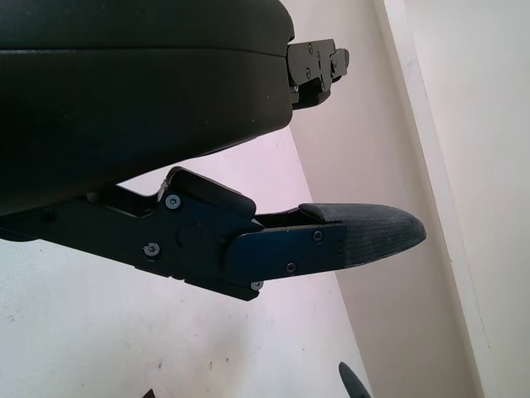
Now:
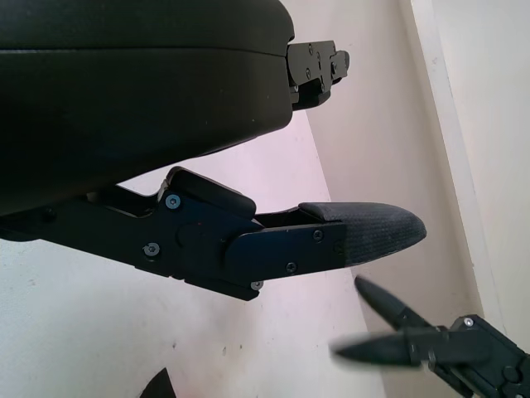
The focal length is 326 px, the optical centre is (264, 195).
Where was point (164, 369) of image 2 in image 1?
[150, 390]
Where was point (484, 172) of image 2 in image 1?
[460, 172]
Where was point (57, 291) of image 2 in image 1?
[37, 324]
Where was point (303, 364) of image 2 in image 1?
[290, 369]
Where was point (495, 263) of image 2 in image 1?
[473, 258]
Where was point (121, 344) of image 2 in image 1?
[105, 370]
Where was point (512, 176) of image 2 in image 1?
[486, 174]
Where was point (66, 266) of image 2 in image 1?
[45, 298]
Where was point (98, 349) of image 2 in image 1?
[82, 378]
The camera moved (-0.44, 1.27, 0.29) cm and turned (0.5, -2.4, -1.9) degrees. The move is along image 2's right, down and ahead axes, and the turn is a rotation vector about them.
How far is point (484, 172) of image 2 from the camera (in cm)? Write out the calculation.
Match in image 1: (460, 172)
Lens distortion: small
With the camera's turn undone = (460, 172) rotated by (-0.5, 2.4, 1.9) degrees = (480, 181)
Shift in y = 181 - 172 = 9 px, too small to triangulate
Estimated depth: about 47.9 cm
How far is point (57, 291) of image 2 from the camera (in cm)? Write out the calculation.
Match in image 1: (37, 324)
Lens distortion: small
With the camera's turn undone = (37, 324) rotated by (-0.5, 2.4, 1.9) degrees = (52, 316)
Shift in y = 316 - 291 = 25 px
Pixels from centre = 316 - 195 = 121 px
Depth = (focal length * move down - pixels from centre * move ahead) / shift = (326 * 1.27 - 121 * 0.29) / 25 = (414.02 - 35.09) / 25 = 378.93 / 25 = 15.2 cm
